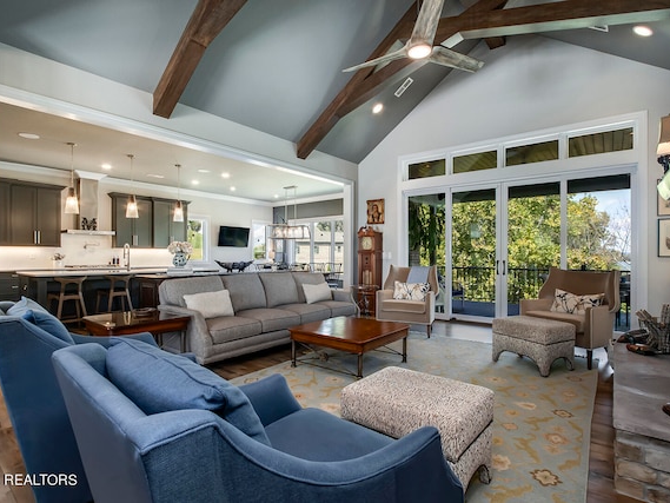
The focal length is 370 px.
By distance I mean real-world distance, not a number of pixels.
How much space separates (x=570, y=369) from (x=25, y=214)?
8.58 metres

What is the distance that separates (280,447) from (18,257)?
25.8ft

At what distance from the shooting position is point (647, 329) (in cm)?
300

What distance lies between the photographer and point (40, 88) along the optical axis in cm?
349

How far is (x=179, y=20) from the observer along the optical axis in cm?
357

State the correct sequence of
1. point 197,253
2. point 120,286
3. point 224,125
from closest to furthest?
point 224,125 < point 120,286 < point 197,253

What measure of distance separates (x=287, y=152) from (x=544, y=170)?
3.88 m

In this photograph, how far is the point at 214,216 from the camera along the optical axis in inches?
402

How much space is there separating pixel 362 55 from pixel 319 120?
110 cm

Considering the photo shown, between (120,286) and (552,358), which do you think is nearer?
(552,358)

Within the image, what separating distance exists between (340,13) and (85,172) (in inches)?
235

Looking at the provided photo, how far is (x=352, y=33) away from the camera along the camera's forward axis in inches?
181

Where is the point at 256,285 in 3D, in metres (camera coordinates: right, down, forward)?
(-1.00, 0.44, 4.77)

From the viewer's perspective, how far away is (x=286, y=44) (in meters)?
4.30

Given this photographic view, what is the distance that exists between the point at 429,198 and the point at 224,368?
4544mm

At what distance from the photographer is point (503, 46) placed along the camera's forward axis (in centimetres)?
563

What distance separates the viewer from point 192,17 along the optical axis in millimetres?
3476

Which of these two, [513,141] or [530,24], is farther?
[513,141]

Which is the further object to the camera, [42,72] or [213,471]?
[42,72]

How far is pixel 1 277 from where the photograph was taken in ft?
20.4

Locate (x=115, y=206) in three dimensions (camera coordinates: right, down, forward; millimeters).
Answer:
(-4620, -946, 7984)

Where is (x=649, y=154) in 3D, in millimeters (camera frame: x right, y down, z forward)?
(3909, -1200, 4486)

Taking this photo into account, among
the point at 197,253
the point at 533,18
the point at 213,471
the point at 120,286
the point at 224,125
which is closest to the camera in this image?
the point at 213,471
